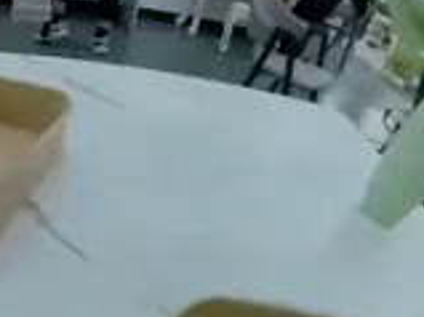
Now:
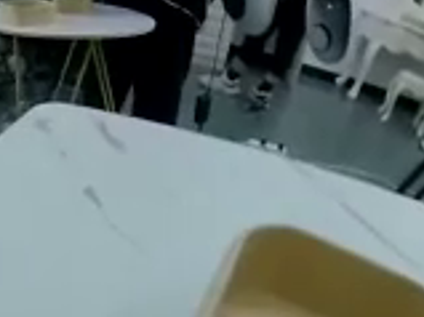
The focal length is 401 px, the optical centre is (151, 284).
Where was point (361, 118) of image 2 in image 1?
[202, 52]
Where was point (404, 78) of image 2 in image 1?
[236, 9]
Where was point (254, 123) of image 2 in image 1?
hidden
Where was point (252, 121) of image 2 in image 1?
hidden
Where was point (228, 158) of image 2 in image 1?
out of view
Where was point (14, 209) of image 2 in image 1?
out of view
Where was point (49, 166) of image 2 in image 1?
out of view
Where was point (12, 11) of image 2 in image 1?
out of view
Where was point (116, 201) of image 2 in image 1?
out of view
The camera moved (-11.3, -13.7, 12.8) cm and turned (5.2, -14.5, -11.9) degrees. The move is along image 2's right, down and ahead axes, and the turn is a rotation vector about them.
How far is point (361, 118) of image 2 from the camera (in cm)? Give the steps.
Match in image 1: (202, 52)
Lens distortion: too large to triangulate
Estimated depth ≈ 283.6 cm
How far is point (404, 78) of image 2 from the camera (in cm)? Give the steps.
Match in image 1: (236, 9)
Lens distortion: too large to triangulate
Estimated depth ≈ 278.5 cm
